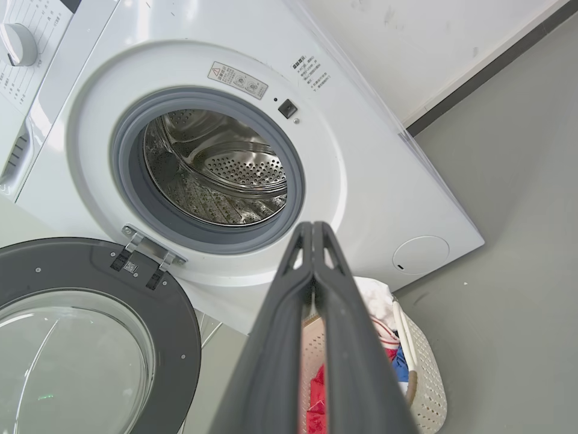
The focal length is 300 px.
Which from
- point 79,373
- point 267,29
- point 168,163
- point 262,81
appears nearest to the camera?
point 267,29

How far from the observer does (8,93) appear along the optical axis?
1.478ft

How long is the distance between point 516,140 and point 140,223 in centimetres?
88.4

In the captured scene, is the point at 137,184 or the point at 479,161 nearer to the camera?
the point at 137,184

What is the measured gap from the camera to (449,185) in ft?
2.537

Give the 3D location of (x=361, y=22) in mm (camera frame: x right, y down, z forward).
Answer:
(213, -574, 851)

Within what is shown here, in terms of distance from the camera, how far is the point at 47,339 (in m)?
0.497

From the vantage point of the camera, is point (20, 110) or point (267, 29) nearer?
point (267, 29)

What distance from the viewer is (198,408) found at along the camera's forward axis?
105.3 centimetres

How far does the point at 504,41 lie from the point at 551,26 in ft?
0.450

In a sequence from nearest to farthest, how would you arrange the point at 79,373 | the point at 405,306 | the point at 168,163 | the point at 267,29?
the point at 267,29
the point at 79,373
the point at 405,306
the point at 168,163

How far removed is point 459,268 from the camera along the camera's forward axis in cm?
60.9

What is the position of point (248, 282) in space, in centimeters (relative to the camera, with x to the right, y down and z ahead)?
(-9.2, 14.7, 67.8)

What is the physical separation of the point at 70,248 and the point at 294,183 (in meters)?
0.412

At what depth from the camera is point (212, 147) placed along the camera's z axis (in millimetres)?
910

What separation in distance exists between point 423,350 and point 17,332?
65.2cm

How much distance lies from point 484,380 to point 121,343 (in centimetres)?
63.0

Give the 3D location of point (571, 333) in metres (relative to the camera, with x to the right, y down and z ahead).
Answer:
(0.420, 0.175, 0.403)

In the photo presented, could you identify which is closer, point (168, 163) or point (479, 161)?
point (479, 161)

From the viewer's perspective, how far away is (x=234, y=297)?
0.705 metres

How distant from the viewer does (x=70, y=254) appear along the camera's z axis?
0.542 m

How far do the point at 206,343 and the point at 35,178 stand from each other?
1000 mm

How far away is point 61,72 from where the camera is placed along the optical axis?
1.391ft
